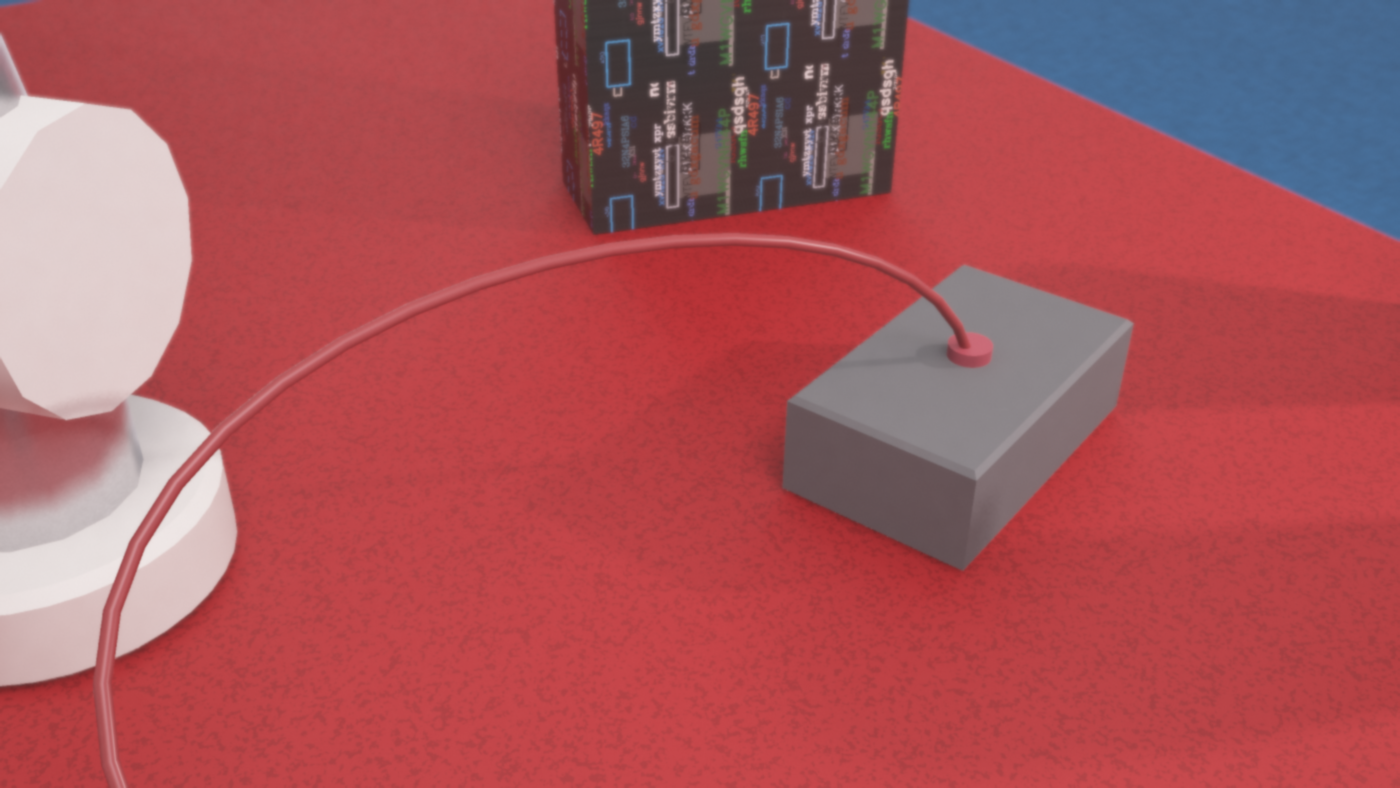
Relative to the spot at x=79, y=392, the spot at x=935, y=561 is further back by 8.4 centimeters.
The camera depth at the spot at x=473, y=290 is 36.6 centimeters.
The spot at x=1041, y=758 sits 39.6 centimeters from the camera.
The estimated distance from the spot at x=967, y=534 to the spot at x=473, y=290 is 18.5 centimeters.
Relative to the camera, the spot at x=967, y=534 sits at a depth of 45.2 centimeters.
The camera sees the spot at x=1084, y=435 at a depth of 52.0 centimeters.
